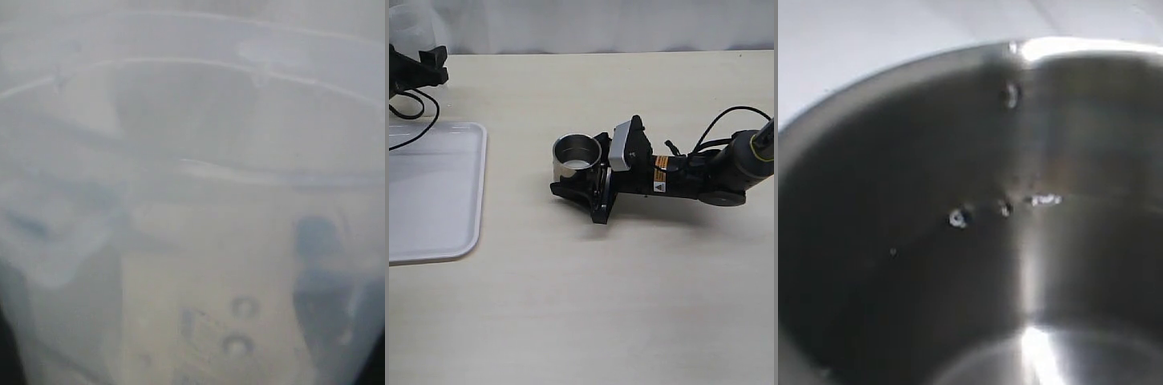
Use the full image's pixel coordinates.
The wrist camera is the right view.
depth from camera for the spot at pixel (910,11)
A. 9.4 inches B. 13.5 inches
B.
depth from camera for the spot at pixel (1143,29)
A. 20.9 inches B. 7.8 inches C. 12.8 inches D. 34.3 inches
C.
depth from camera for the spot at pixel (846,50)
A. 12.1 inches B. 25.3 inches
A.
depth from camera for the spot at pixel (792,107)
A. 5.0 inches B. 1.2 inches C. 2.4 inches D. 10.5 inches
D.
depth from camera for the spot at pixel (813,46)
A. 12.2 inches B. 3.9 inches C. 2.2 inches D. 6.9 inches
A.
depth from camera for the spot at pixel (897,48)
A. 19.7 inches B. 12.2 inches C. 4.7 inches D. 7.5 inches
B.
I need the actual distance from the spot at pixel (1143,29) to the spot at pixel (792,107), not the on-screen one.
A. 2.3 inches B. 6.6 inches C. 3.9 inches
B.
